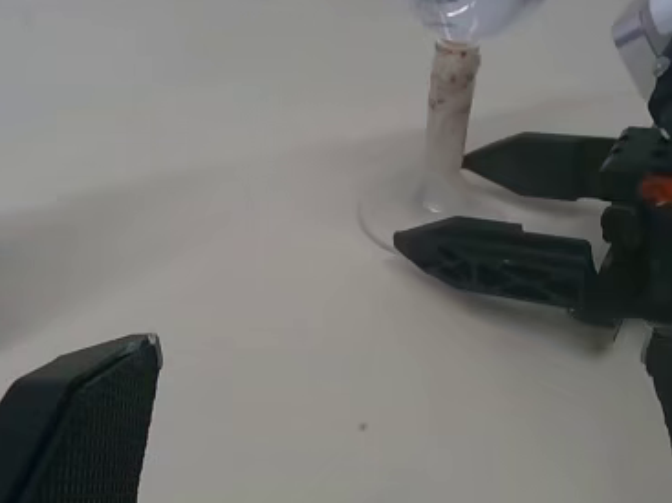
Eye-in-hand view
Relative to the camera, pixel (557, 150) sits at a depth of 29.8 cm.
The image puts pixel (564, 368) at a depth of 24.7 cm.
Pixel (392, 224) appears at a camera distance of 31.4 cm.
Pixel (656, 55) lies at roughly 21.3 cm from the camera.
Pixel (658, 280) is at a depth of 22.2 cm.
From the viewpoint, pixel (588, 143) is farther than pixel (381, 460) by approximately 7.3 cm.
